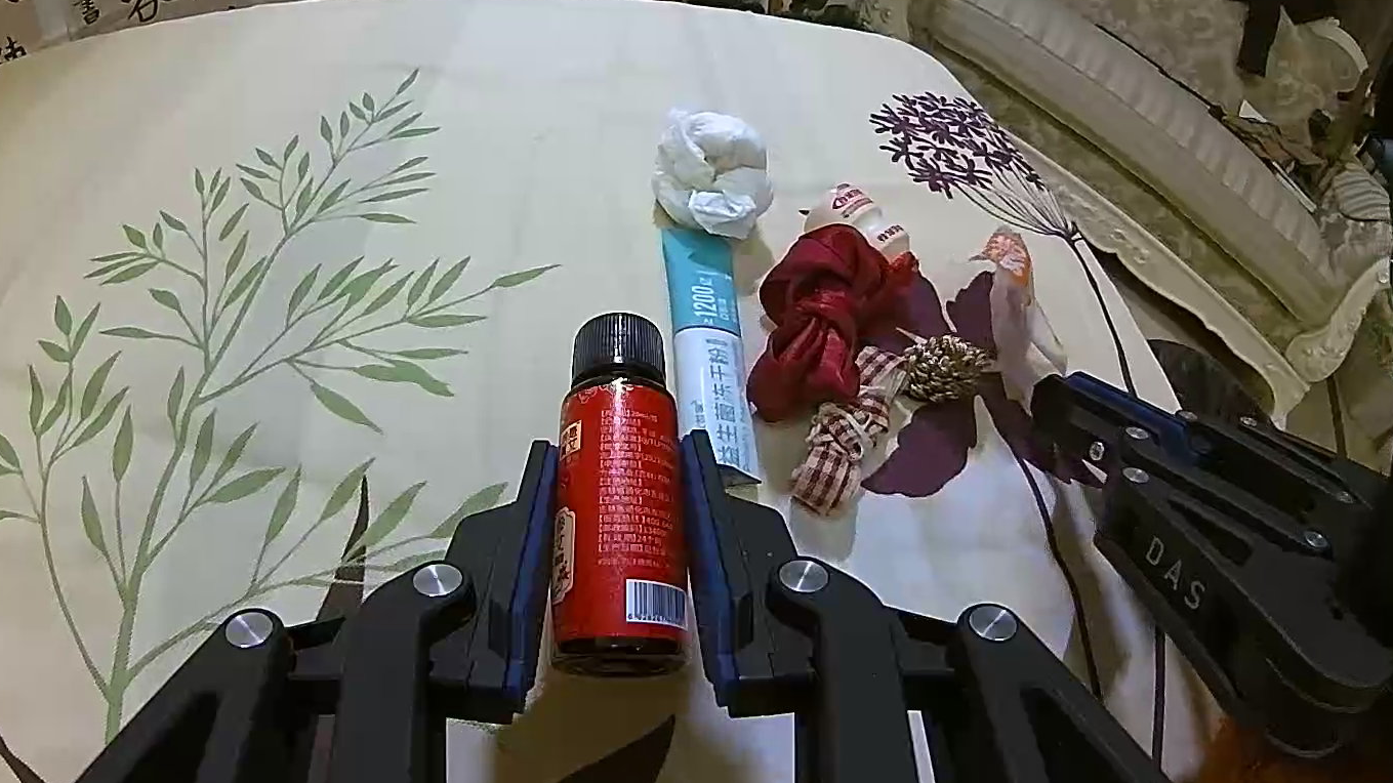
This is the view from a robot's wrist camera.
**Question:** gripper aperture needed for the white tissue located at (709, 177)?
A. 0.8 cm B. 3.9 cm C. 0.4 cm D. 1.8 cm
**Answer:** B

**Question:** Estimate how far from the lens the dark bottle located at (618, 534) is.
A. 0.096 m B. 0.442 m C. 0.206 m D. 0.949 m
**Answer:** A

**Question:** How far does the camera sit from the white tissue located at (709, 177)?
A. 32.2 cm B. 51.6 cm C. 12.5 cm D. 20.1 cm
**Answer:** D

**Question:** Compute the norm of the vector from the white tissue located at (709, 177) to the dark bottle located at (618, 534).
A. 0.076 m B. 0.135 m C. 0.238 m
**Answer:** B

